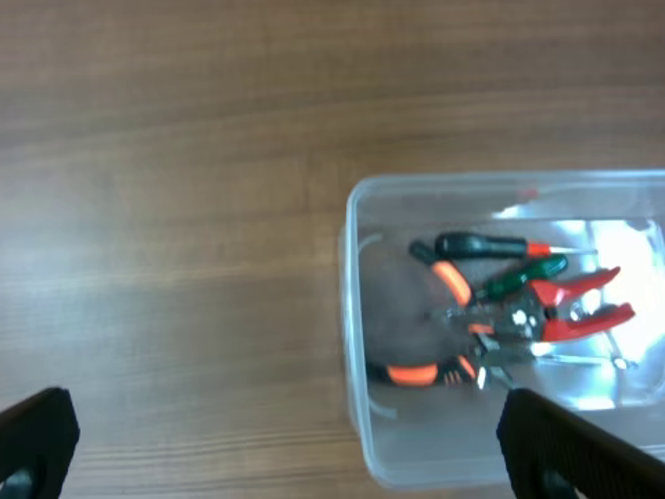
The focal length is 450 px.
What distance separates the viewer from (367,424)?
262 mm

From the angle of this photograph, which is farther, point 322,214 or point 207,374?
point 322,214

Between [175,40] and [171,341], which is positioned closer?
[171,341]

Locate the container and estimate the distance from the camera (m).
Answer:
(353,333), 0.274 m

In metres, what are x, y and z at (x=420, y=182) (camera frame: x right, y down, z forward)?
(0.055, -0.042, 0.291)

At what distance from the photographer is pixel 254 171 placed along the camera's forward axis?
0.377 meters

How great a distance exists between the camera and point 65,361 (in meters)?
0.328

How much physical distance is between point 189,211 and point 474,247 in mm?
233

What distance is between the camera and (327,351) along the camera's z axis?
0.362 meters

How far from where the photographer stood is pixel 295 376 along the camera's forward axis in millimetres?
354

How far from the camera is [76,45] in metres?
0.372

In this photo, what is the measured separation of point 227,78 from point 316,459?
0.325m

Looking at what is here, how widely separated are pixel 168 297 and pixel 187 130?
142 mm

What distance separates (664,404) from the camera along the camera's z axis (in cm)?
40.0

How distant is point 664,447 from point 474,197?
10.16 inches

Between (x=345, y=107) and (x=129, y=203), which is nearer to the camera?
(x=129, y=203)

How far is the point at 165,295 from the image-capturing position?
34.8cm

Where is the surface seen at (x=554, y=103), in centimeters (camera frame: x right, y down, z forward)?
(20.4, -13.5, 43.3)
